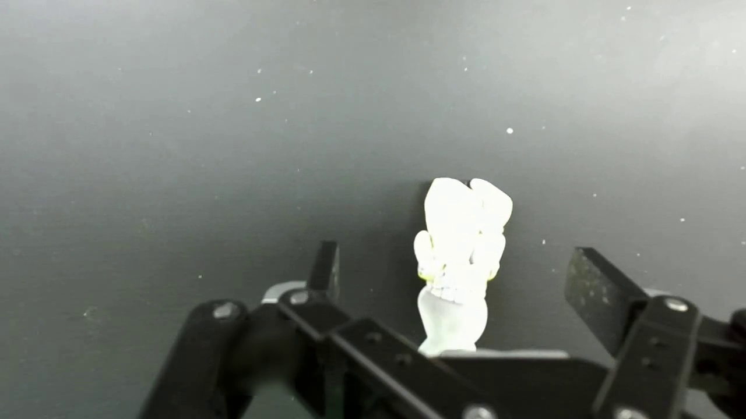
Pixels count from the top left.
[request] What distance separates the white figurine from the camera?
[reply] Roughly 0.195 metres
